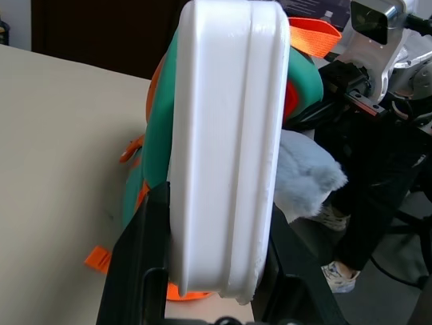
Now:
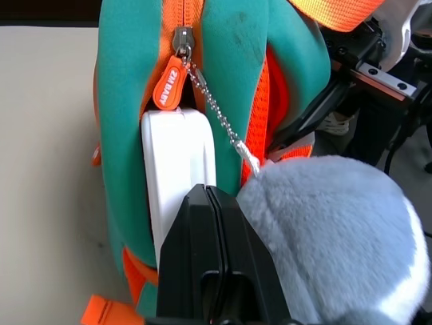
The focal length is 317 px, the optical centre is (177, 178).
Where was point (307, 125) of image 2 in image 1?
[307, 120]
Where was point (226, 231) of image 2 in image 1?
on the gripper
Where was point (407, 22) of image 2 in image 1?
[385, 72]
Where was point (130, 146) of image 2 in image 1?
hidden
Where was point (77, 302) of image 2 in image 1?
[85, 250]
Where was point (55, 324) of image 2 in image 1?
[62, 260]
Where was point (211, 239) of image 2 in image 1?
on the gripper
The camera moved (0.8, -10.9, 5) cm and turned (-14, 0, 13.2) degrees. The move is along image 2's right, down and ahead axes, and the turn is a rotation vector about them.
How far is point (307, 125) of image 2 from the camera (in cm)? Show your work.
Match in image 1: (307, 120)
Lens distortion: small
Corrected for the turn = (307, 120) rotated by (14, 0, -13.2) degrees = (291, 3)
Parallax in y = 3 - 125 = -122 px
Pixels from centre = 3 - 178 = -175 px
Depth = (focal length * move down - pixels from centre * move ahead) / parallax = (317 * (-10.9) - (-175) * 5) / (-122) = (-3455.3 - (-875)) / (-122) = -2580.3 / (-122) = 21.2 cm
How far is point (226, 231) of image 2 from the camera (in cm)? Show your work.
Match in image 1: it moves with the camera, so can't triangulate
Estimated depth: about 9.7 cm
